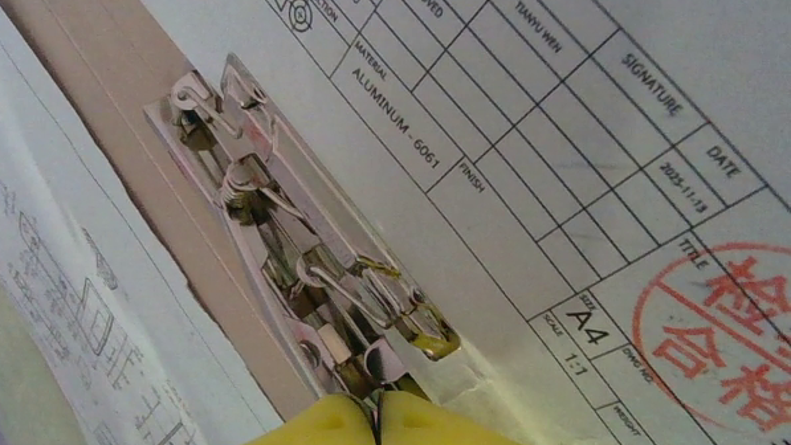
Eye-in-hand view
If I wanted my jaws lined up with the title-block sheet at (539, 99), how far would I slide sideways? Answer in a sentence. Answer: To be in line with the title-block sheet at (539, 99), the fingertips should slide 1.8 centimeters to the right.
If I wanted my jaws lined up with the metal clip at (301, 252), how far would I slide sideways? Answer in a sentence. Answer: To be in line with the metal clip at (301, 252), the fingertips should slide 1.4 centimeters to the left.
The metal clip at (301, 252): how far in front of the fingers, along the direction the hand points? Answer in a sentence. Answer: Projected onto the approach axis, the distance from the fingertips to the metal clip at (301, 252) comes to 1.4 centimeters.
